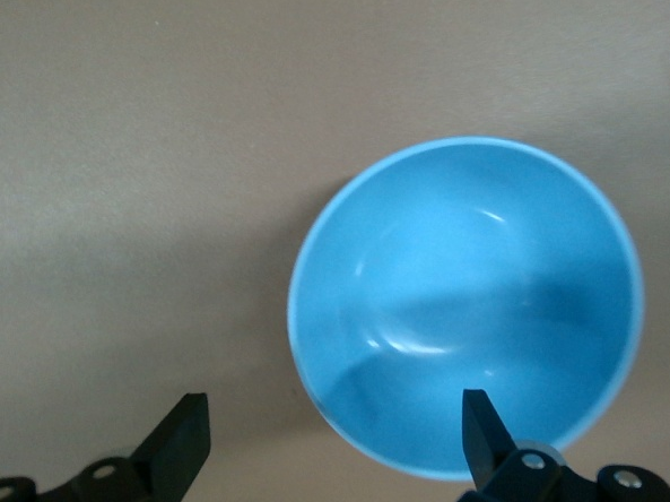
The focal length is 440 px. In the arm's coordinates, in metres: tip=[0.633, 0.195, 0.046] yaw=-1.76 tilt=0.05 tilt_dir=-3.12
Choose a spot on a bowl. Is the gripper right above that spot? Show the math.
Bowl: pixel (466, 304)
Spot straight below the gripper: (339, 384)
Offset right in the picture ≈ 0.060 m
Offset up in the picture ≈ 0.021 m
Picture right, in the arm's axes = (cos(yaw), sin(yaw)) = (cos(-1.76), sin(-1.76)) = (-0.188, -0.982)
Picture up, in the arm's axes = (-sin(yaw), cos(yaw)) = (0.982, -0.188)
Move = offset right * picture right + offset up * picture up = 0.060 * (-0.188, -0.982) + 0.021 * (0.982, -0.188) = (0.009, -0.063) m
Goal = tip + move = (0.633, 0.195) + (0.009, -0.063) = (0.642, 0.132) m
Distance to move = sqrt(0.009^2 + (-0.063)^2) = 0.064 m
Lined up (within 0.02 m)? 0.064 >= 0.02, so no
